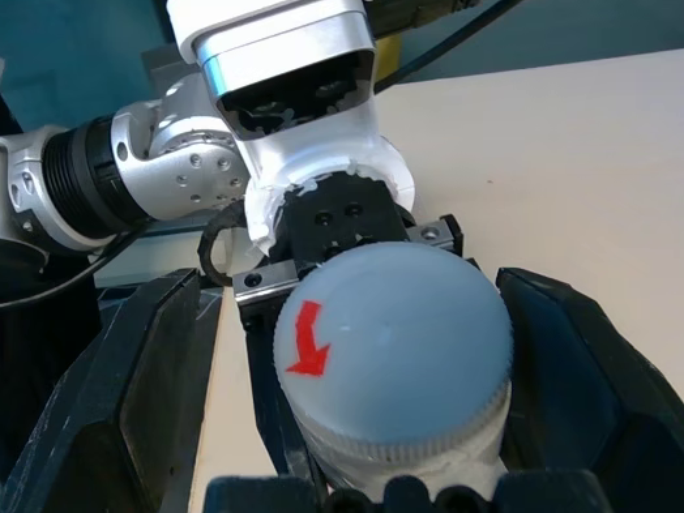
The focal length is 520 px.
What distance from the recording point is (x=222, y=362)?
351 millimetres

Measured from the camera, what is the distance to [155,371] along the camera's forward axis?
9.0 centimetres

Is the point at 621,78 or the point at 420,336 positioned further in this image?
the point at 621,78

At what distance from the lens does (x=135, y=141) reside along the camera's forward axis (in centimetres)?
24.5

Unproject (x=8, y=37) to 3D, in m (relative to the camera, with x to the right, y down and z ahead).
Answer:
(-0.838, -0.552, 1.225)

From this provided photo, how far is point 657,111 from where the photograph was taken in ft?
1.799

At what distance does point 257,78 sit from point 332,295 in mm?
78

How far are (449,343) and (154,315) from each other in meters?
0.059

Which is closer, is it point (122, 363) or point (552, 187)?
point (122, 363)

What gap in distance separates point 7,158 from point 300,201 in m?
0.177

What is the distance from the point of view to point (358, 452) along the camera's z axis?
0.321 ft

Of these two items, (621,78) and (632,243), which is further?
(621,78)

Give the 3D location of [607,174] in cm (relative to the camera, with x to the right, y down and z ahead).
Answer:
(23.7, -7.4, 47.4)

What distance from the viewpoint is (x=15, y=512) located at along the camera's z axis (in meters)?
0.062

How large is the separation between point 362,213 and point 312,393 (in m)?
0.089

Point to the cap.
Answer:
[394, 334]

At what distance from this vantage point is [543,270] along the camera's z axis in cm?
39.2

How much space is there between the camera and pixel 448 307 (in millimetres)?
111
